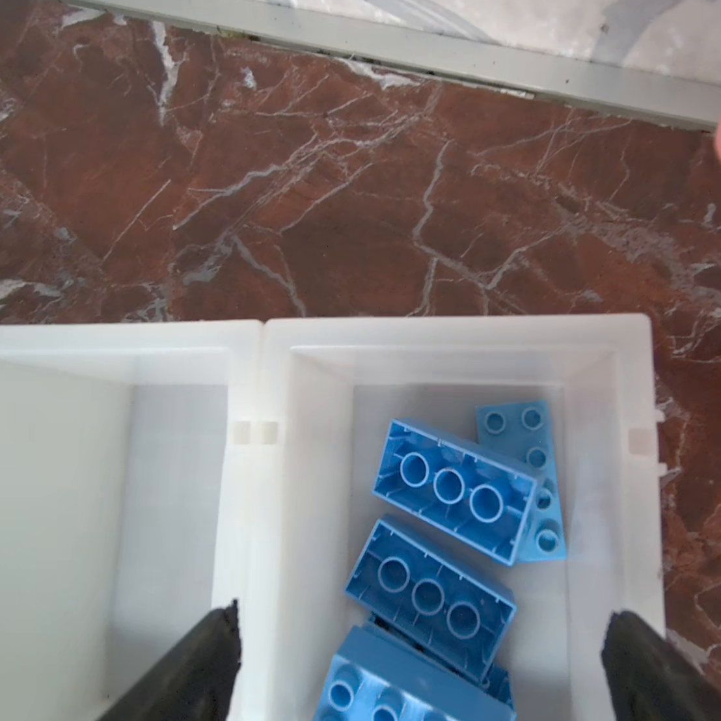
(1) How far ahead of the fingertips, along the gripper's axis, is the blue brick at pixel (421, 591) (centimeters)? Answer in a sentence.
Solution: Moving straight along its axis, the tool tip reaches the level of the blue brick at pixel (421, 591) after 6.2 centimeters.
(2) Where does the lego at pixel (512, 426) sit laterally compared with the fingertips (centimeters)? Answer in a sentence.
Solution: Compared with the fingertips, the lego at pixel (512, 426) sits off to the side by 4.5 centimeters to the right.
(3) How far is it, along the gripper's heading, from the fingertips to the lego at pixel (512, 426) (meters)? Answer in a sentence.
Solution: Counting only the direction the gripper points, the lego at pixel (512, 426) is ahead of the jaw tips by 0.102 meters.
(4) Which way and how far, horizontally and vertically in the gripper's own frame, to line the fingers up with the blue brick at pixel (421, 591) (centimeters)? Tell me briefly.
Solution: Go 0.4 centimeters to the right and 6.5 centimeters down.
